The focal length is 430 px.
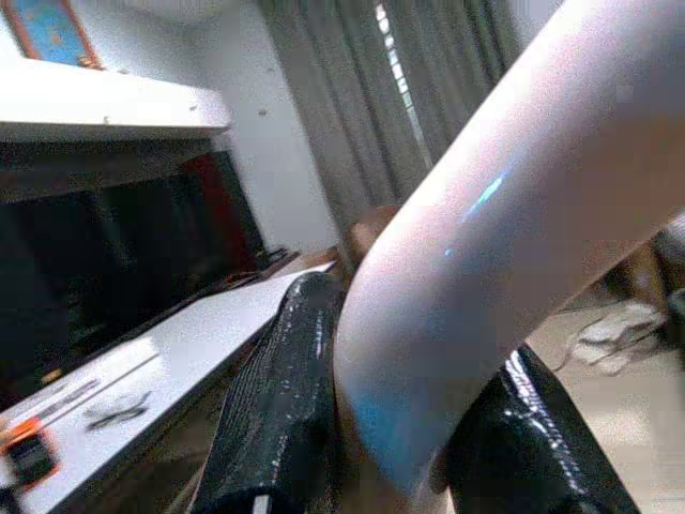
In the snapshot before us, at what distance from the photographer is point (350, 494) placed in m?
0.066

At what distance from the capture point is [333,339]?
0.216ft

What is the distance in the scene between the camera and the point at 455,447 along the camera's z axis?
2.45 inches

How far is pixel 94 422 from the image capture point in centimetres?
92.8

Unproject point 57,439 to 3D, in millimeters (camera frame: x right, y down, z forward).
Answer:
(-607, 399, 915)

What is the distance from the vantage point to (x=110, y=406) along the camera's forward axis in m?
0.985

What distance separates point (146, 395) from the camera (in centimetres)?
97.0

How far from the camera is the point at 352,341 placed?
6.1 centimetres

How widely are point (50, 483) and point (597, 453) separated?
956 mm

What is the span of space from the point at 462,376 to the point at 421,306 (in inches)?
0.44

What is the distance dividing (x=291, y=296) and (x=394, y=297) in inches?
1.01

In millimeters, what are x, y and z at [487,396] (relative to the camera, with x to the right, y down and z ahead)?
(20, 20, 59)

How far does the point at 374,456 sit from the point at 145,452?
0.841m

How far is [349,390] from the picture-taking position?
6.1cm

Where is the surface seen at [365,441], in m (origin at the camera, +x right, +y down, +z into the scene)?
(0.003, 0.027, 0.061)

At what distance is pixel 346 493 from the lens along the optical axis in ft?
0.215
